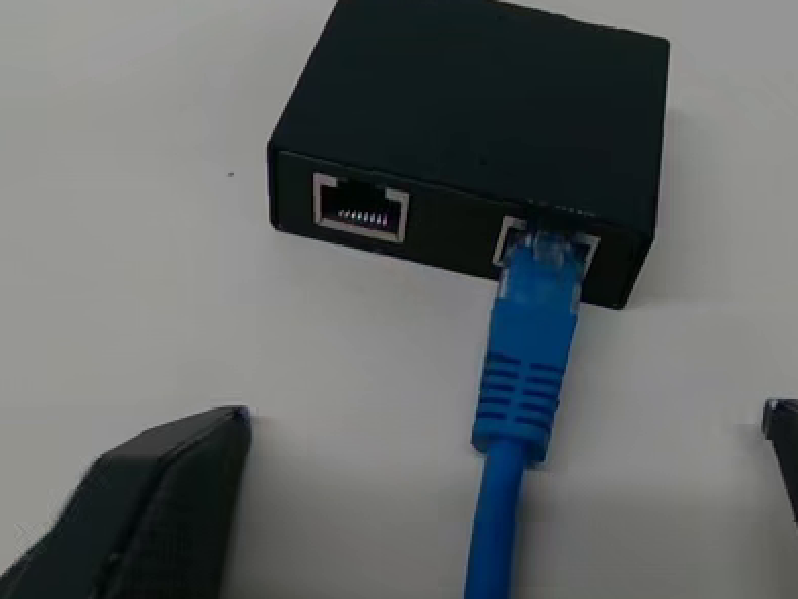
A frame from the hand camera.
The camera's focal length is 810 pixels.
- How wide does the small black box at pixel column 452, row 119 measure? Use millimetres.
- roughly 54 millimetres
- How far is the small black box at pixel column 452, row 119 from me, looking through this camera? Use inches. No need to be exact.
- Its depth is about 5 inches.
